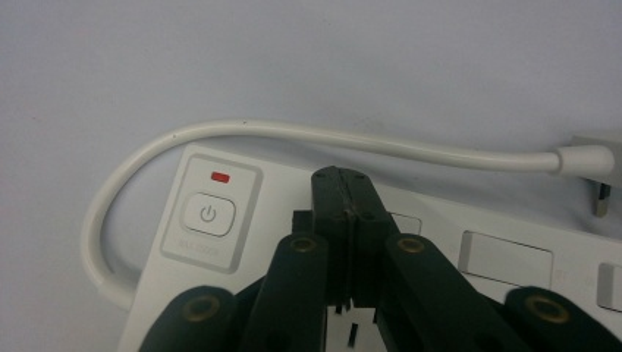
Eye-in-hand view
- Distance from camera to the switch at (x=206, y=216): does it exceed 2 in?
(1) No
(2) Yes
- (2) Yes
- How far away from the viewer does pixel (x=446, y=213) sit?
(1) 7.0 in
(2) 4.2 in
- (2) 4.2 in
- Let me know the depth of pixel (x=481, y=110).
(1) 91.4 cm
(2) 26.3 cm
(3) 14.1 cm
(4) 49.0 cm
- (3) 14.1 cm
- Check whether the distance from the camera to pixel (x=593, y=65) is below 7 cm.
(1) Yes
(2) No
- (2) No
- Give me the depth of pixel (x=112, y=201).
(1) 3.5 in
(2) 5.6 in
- (2) 5.6 in
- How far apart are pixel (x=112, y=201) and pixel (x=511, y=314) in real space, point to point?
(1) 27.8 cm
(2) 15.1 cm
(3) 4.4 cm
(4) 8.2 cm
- (2) 15.1 cm
